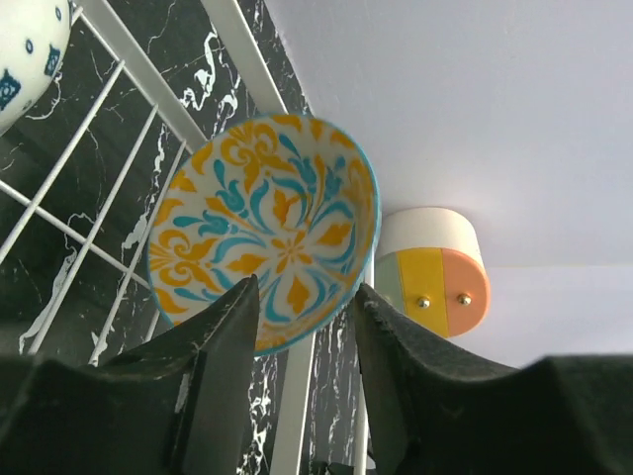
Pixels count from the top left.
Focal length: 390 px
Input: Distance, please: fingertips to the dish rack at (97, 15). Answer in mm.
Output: 146 millimeters.
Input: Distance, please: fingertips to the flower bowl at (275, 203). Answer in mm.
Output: 75 millimeters.
